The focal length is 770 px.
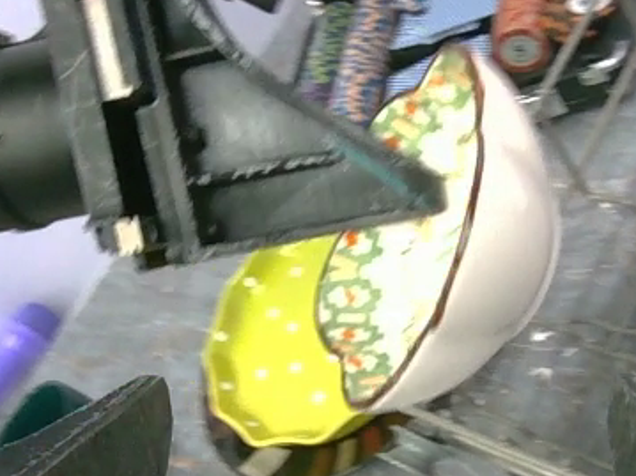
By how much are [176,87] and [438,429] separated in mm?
188

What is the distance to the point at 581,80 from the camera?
1.564ft

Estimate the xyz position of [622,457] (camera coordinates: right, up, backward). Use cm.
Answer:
(5.5, -4.0, -13.2)

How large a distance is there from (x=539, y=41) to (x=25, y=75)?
0.382 m

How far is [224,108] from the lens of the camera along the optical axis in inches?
9.71

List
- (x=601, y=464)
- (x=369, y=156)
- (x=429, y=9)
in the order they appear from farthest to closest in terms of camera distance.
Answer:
(x=429, y=9) → (x=601, y=464) → (x=369, y=156)

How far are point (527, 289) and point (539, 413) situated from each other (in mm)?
241

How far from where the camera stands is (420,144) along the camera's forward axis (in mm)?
242

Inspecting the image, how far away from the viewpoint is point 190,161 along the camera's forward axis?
24.0 centimetres

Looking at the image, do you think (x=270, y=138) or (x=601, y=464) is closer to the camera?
(x=270, y=138)

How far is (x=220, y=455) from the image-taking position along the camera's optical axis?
0.501m

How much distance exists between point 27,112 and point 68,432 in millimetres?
151

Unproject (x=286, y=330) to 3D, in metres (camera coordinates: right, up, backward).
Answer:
(-0.021, -0.064, -0.530)

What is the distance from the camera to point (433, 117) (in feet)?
0.758

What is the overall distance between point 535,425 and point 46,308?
0.601 metres

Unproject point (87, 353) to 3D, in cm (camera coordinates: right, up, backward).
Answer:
(-21.1, -10.8, -72.9)

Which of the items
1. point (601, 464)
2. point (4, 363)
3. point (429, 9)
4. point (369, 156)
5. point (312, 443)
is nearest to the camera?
point (369, 156)

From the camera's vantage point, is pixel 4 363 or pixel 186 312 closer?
pixel 186 312

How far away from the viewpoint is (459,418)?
0.428 metres

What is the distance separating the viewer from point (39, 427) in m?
0.574

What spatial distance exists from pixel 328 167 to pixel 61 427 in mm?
146

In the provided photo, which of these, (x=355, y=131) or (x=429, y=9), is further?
(x=429, y=9)

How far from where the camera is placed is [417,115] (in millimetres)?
238
